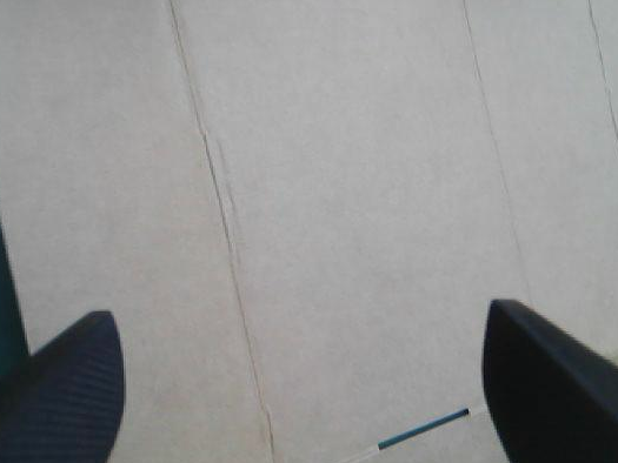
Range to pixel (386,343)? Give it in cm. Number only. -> 34.6
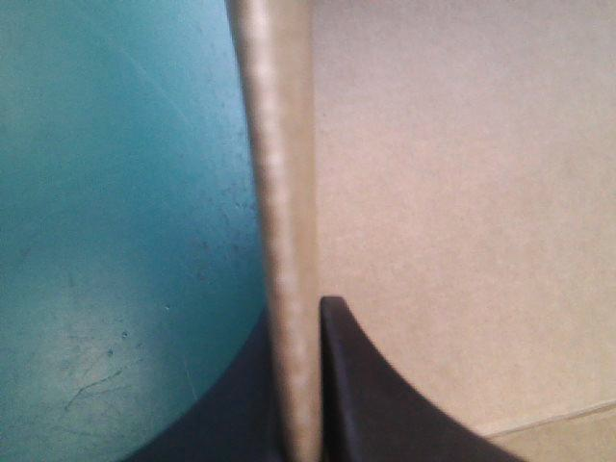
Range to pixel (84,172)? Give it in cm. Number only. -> 25.3
